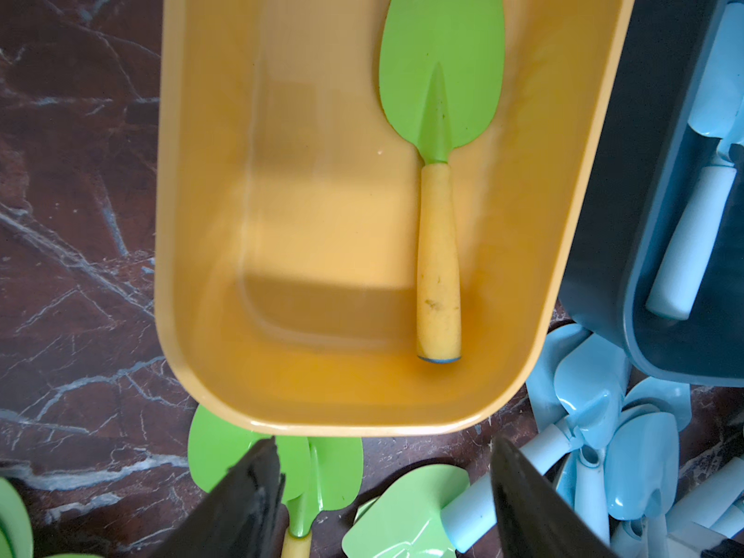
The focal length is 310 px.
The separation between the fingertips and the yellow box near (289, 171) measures 13.5 cm.
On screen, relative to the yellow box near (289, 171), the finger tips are lower.
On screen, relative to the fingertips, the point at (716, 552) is lower.
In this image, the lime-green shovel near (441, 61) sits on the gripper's right.
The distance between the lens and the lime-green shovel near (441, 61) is 16.6 cm.
